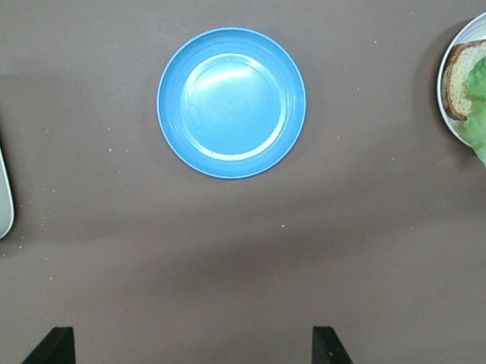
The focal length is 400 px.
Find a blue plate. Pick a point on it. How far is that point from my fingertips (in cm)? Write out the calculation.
Where the fingertips would meet: at (195, 334), depth ≈ 16.4 cm
Blue plate: at (232, 103), depth ≈ 55.4 cm
Ahead = object depth − fingertip depth = 55.4 − 16.4 = 39.0 cm
Right of the fingertips ≈ 2.6 cm
Down from the fingertips ≈ -17.2 cm
Distance = √(ahead² + right² + down²) = √(39.0² + 2.6² + (-17.2)²) = 42.7 cm
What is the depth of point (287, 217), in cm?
59.0
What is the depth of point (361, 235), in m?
0.596
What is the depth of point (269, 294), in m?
0.610
